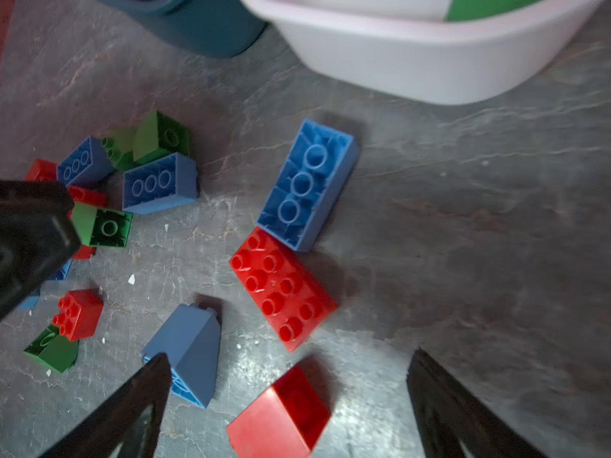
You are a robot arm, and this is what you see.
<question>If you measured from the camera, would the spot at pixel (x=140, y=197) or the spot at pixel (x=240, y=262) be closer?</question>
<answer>the spot at pixel (x=240, y=262)</answer>
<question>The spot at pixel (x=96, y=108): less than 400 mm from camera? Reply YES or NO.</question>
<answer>YES</answer>
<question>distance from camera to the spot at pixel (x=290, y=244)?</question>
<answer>142 mm</answer>
